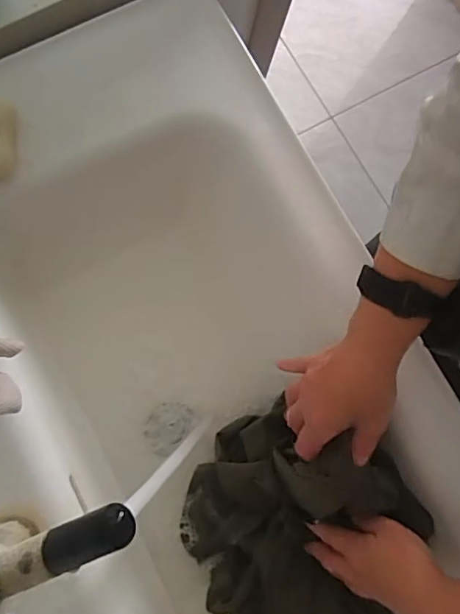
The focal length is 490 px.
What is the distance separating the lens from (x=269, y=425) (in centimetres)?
56.9

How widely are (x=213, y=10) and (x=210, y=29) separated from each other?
25 mm

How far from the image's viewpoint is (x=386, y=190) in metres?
1.383

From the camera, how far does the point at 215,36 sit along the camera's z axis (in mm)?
499

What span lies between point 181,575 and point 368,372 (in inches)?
13.12

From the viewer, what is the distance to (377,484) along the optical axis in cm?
51.0

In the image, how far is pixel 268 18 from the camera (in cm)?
72.0

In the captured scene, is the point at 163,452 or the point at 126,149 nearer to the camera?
the point at 126,149

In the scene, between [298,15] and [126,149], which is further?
[298,15]

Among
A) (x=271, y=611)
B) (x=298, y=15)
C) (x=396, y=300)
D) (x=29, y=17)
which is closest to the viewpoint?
(x=396, y=300)

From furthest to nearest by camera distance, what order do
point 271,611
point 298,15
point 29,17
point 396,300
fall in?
point 298,15 > point 271,611 > point 29,17 > point 396,300

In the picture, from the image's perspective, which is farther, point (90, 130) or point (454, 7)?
point (454, 7)

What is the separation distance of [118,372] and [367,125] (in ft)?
3.689

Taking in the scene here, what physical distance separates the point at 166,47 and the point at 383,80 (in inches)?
44.84

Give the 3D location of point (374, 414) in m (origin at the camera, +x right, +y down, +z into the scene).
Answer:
(0.118, 0.086, 0.440)

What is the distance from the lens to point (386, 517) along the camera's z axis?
0.496m

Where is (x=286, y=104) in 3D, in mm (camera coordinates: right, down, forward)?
(163, -588, 1368)

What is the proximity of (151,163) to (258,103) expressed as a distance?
0.441 feet

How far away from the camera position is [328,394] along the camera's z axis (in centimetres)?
43.0

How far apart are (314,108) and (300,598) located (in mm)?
1208

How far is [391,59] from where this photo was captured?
4.759 ft

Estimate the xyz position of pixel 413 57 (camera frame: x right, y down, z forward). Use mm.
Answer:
(553, -759, 1455)

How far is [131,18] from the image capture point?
0.488m
